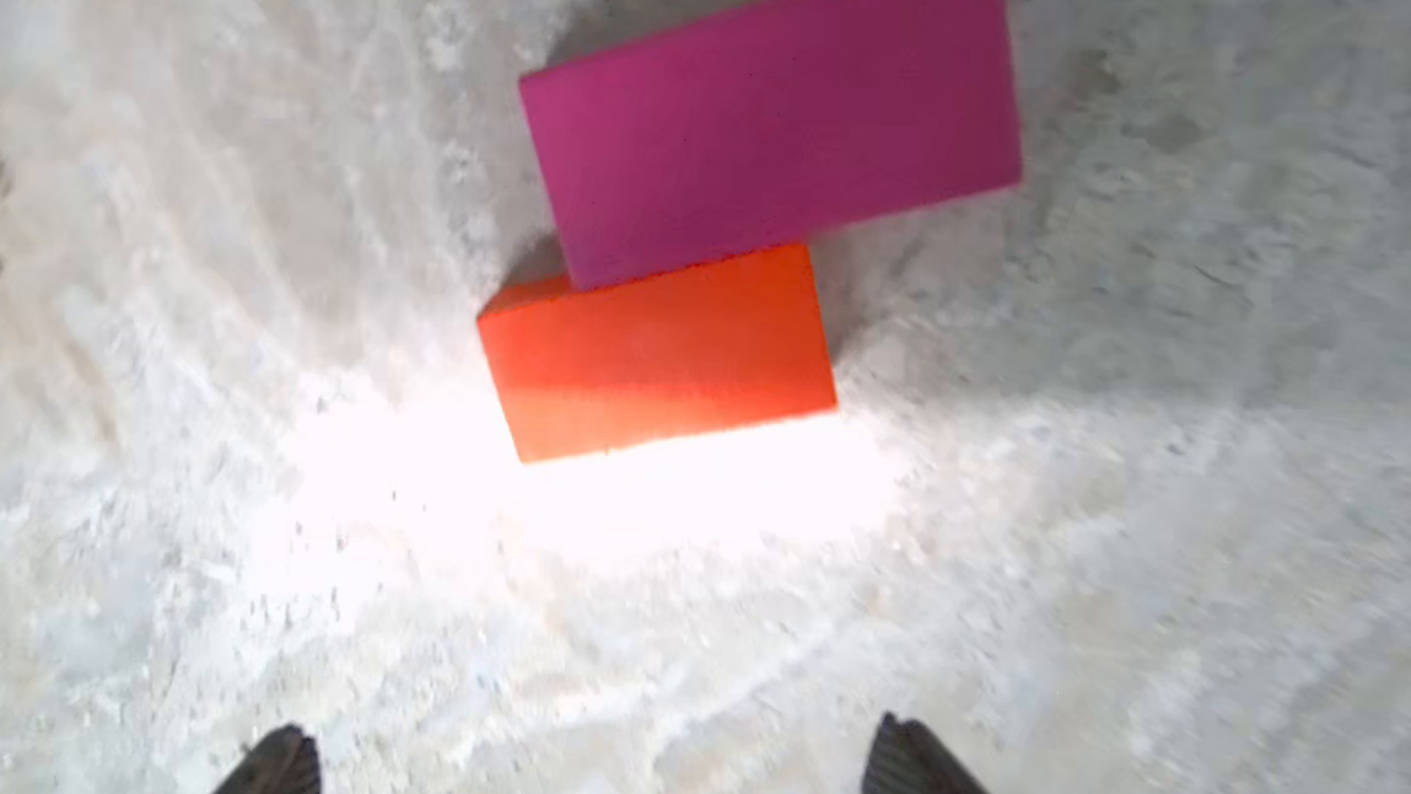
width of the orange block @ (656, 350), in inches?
About 0.9 in
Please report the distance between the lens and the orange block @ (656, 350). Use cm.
About 12.2 cm
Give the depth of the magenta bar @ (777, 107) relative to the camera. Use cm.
About 10.8 cm
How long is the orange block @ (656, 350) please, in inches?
About 1.9 in
